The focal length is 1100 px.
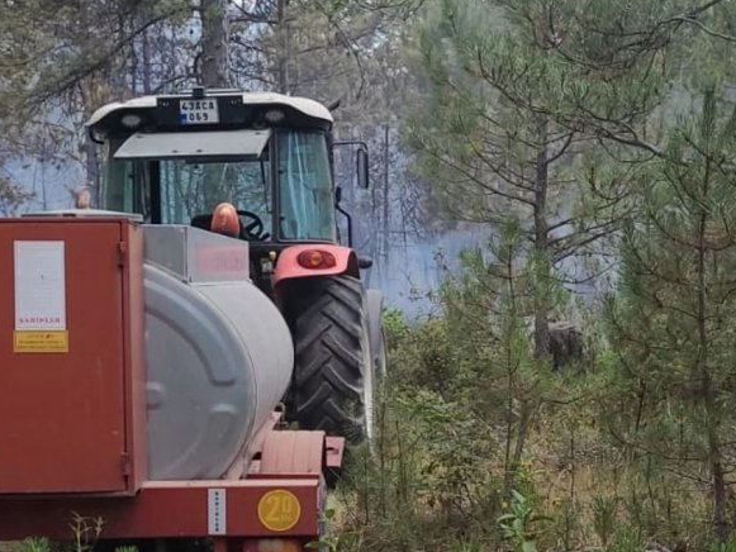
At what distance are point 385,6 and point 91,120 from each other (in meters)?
6.63

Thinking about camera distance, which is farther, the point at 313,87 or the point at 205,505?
the point at 313,87

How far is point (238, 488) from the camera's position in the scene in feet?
12.3

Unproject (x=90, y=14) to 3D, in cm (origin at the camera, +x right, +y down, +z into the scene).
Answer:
(-370, -349, 1494)

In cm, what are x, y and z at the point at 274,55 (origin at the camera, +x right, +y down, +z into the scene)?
(-172, -407, 2043)

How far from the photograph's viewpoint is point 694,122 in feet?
15.0

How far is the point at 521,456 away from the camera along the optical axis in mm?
5573

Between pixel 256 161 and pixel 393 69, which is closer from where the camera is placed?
pixel 256 161

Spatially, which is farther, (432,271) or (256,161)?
(432,271)

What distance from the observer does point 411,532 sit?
200 inches

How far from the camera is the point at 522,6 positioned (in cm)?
593

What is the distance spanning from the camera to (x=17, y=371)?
11.7 ft

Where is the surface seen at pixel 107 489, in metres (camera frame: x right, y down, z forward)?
(-0.84, 0.69, 3.62)

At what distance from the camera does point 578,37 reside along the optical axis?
5530mm

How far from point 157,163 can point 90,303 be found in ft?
10.9

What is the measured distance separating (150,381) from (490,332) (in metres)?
2.06

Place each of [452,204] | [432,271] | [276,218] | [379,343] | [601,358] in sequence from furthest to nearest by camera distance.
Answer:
[432,271] → [452,204] → [379,343] → [276,218] → [601,358]

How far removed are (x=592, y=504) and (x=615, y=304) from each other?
100 cm

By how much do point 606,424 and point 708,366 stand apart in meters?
0.57

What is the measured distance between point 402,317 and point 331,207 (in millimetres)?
8557

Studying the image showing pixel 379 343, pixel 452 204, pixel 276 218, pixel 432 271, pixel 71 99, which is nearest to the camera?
pixel 276 218

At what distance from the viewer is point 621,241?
496cm

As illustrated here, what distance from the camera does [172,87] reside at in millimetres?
17501
